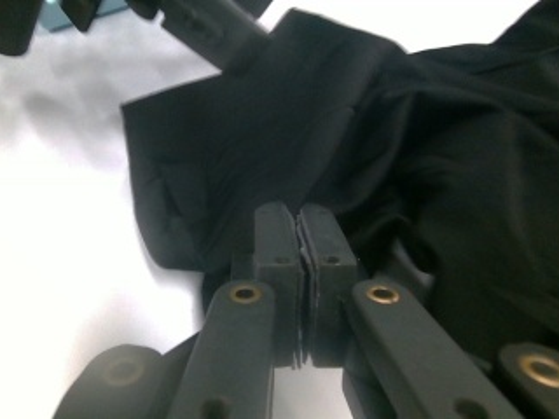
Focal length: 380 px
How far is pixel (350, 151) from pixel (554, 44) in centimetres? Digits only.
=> 12.6
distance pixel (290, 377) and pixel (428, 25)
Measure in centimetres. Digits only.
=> 22.9
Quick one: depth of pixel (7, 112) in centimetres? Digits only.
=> 21.1
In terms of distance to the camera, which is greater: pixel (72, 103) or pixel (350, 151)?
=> pixel (72, 103)
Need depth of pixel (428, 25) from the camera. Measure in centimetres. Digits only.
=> 24.7
